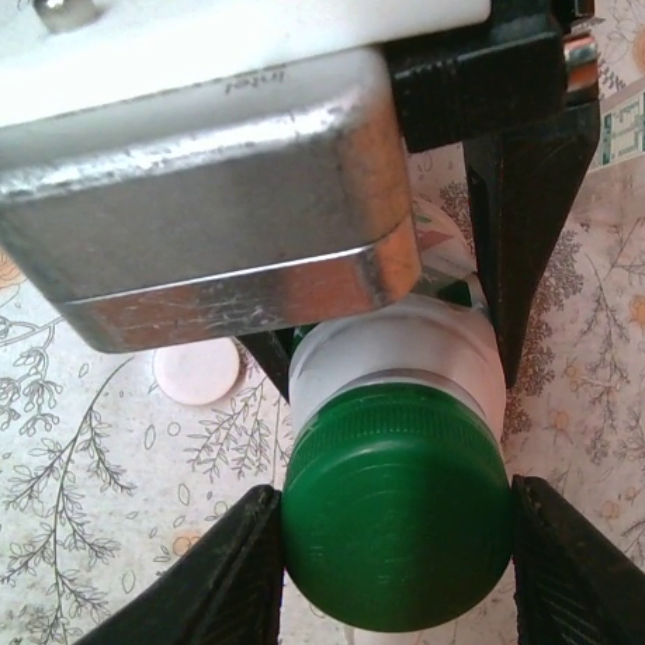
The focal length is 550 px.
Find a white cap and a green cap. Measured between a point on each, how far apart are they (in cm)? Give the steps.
White cap: pixel (194, 374), depth ≈ 26.0 cm
Green cap: pixel (398, 502), depth ≈ 8.4 cm
Offset in the image plane ≈ 9.2 cm
Depth offset = 26.0 - 8.4 = 17.6 cm
Total distance = √(offset in the image plane² + depth offset²) = √(9.2² + 17.6²) = 19.9 cm
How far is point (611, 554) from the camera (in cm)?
6.5
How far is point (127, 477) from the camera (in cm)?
25.3
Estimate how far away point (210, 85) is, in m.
0.047
